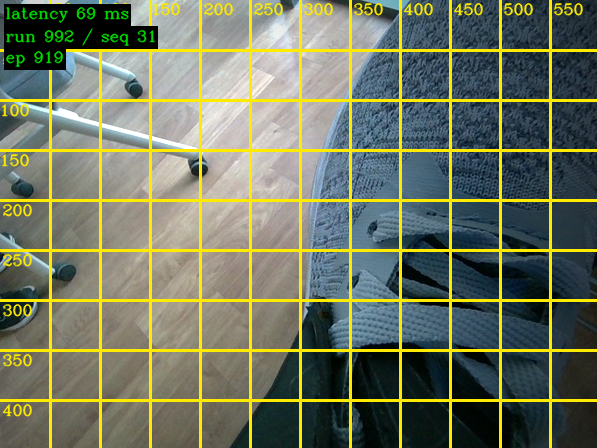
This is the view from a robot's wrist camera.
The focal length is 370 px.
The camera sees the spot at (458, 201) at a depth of ninety-two millimetres.
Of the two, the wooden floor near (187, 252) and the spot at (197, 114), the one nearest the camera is the wooden floor near (187, 252).
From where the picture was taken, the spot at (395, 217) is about eighty-seven millimetres away.
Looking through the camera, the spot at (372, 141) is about one hundred fourteen millimetres away.
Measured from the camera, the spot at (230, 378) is seven hundred thirty-four millimetres away.
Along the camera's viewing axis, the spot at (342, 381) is seventy-two millimetres out.
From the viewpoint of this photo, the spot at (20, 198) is one thousand one hundred forty-one millimetres away.
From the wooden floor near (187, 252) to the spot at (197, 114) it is four hundred forty-four millimetres.
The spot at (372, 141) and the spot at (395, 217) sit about thirty-seven millimetres from each other.
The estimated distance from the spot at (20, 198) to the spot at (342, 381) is one thousand three hundred eighty-two millimetres.
